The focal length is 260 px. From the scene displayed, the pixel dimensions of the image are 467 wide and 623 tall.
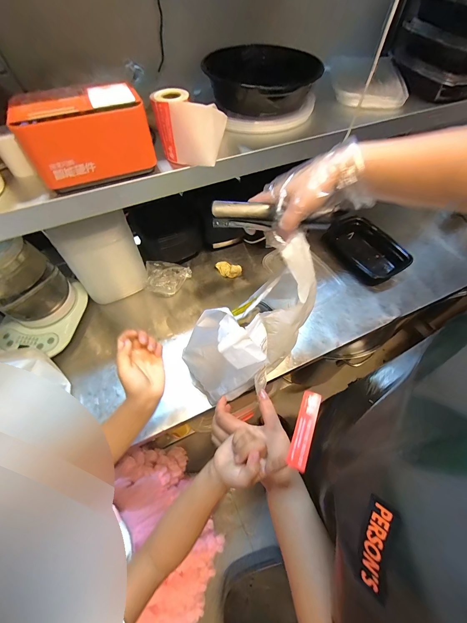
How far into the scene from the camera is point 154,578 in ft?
1.127

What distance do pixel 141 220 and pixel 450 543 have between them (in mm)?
660

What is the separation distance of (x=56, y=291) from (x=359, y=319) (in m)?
0.680

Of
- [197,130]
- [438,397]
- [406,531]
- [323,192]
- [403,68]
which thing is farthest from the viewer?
[403,68]

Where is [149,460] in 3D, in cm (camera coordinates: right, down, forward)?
(-20.7, 36.7, 64.6)

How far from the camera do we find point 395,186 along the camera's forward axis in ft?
1.091

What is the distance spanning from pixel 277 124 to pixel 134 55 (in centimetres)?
30.3

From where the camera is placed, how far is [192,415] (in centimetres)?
51.1

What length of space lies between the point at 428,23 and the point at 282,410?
4.017ft

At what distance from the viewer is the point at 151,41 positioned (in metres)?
0.488

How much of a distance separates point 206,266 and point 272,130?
32.6 centimetres

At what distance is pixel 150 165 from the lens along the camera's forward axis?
0.419m

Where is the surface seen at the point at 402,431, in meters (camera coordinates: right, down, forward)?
(0.152, 0.108, 0.236)

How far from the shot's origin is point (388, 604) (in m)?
0.188

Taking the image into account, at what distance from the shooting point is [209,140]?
0.424 m

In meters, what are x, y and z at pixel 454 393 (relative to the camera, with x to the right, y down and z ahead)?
(0.181, 0.068, 0.215)

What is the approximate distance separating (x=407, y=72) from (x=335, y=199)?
1.593ft

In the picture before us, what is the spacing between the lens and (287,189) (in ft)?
1.098

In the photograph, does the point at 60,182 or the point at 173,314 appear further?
the point at 173,314

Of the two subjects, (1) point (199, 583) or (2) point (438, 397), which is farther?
(1) point (199, 583)

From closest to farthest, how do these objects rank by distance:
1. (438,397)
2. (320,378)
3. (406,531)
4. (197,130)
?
(406,531), (438,397), (197,130), (320,378)

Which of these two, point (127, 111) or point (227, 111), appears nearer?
point (127, 111)

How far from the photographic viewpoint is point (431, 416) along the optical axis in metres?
0.220
